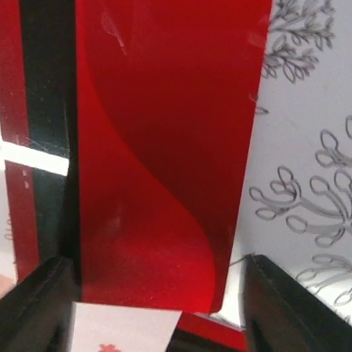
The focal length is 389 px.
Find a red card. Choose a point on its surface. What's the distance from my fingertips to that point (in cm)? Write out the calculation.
Where the fingertips would meet: pixel (162, 276), depth: about 9.5 cm
Red card: pixel (149, 99), depth: about 8.1 cm
Ahead = object depth - fingertip depth = 8.1 - 9.5 = -1.4 cm
Right of the fingertips: about -0.3 cm
Down from the fingertips: about -4.2 cm
Straight-line distance = sqrt(ahead^2 + right^2 + down^2) = sqrt((-1.4)^2 + (-0.3)^2 + (-4.2)^2) = 4.4 cm
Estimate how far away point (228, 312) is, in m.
0.104
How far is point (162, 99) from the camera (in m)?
0.081
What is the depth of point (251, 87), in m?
0.078
